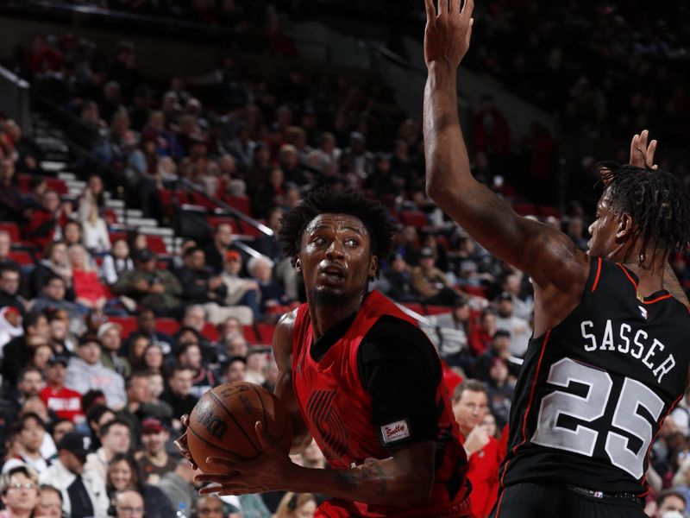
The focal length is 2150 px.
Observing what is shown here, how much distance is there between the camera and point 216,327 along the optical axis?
20.4 m

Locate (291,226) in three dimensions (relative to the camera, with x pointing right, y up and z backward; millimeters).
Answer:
(-200, 120, -7996)

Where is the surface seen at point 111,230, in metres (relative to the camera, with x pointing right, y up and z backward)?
(-2.49, 0.31, -22.97)

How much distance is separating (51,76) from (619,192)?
73.6 ft

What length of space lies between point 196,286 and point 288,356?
13.0 m

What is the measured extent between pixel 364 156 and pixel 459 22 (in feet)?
83.2

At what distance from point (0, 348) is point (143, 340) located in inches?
55.4

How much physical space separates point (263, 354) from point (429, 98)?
12.5 m

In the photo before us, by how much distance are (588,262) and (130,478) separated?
8.37 m

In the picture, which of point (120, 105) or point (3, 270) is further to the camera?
point (120, 105)

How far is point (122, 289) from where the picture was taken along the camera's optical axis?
2048 cm

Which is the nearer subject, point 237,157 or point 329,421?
point 329,421

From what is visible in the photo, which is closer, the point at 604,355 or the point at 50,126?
the point at 604,355

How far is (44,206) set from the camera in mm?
21687

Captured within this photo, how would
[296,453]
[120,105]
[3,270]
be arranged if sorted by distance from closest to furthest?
1. [296,453]
2. [3,270]
3. [120,105]

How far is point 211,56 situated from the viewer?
35312mm

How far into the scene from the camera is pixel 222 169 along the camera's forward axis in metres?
27.3

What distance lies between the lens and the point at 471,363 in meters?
22.3

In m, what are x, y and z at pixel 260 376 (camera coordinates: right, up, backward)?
(-0.72, -0.99, -18.14)

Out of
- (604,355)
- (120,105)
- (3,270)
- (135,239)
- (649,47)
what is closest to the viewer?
(604,355)

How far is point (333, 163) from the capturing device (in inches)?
1198

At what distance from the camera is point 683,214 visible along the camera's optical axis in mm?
6547

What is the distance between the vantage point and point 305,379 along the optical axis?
7.31m
